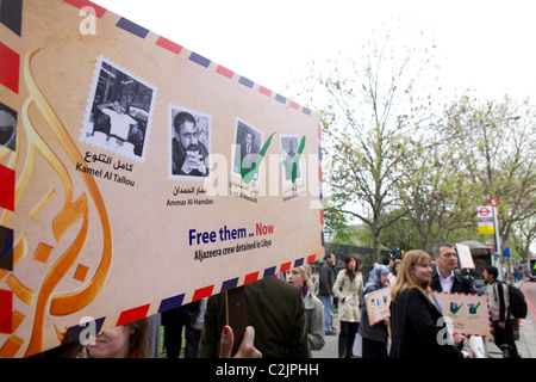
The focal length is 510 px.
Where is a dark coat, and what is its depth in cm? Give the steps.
Location: (265, 319)
Edges: (205, 324), (304, 318)
Apparent span = √((304 - 205)² + (324 - 318)²) = 99 px
True span ≈ 59.4 cm
Distance = focal length · true span / apparent span = 510 · 59.4 / 99 = 306.0 cm
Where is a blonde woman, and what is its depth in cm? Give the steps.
Location: (418, 314)
Edges: (406, 253), (427, 357)
Apparent span = √((427 - 406)² + (357 - 253)²) = 106 px
True span ≈ 68.9 cm
Distance = focal length · true span / apparent span = 510 · 68.9 / 106 = 331.5 cm
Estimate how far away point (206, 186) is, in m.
2.075
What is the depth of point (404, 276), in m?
3.661
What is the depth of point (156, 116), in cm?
191.4
